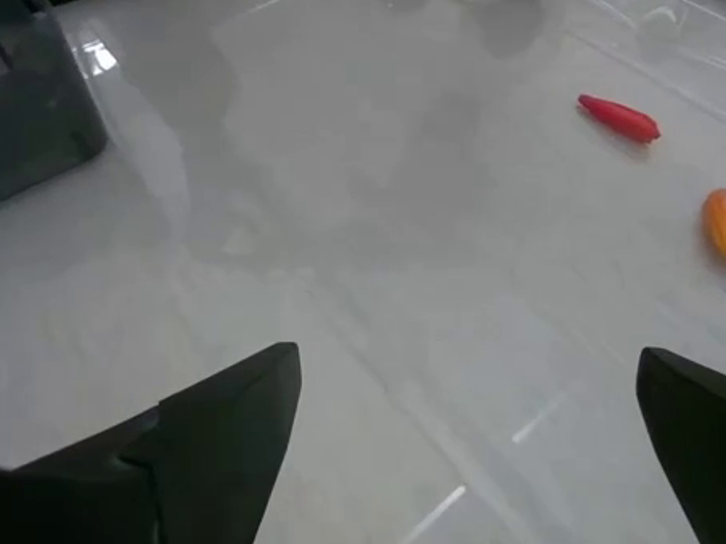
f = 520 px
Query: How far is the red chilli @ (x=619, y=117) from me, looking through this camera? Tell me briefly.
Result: About 30.9 centimeters.
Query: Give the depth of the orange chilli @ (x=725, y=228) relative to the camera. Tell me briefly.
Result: Close to 25.4 centimeters.
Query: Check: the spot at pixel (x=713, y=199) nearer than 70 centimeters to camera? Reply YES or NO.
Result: YES
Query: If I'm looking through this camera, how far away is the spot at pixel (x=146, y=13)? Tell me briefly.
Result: Roughly 44.6 centimeters.
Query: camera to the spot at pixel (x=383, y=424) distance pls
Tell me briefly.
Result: 22.7 centimeters or so.
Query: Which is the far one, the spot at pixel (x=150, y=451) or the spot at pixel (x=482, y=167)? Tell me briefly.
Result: My answer is the spot at pixel (x=482, y=167).
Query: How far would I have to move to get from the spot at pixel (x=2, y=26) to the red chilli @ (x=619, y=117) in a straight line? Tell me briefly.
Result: That's roughly 42.2 centimeters.
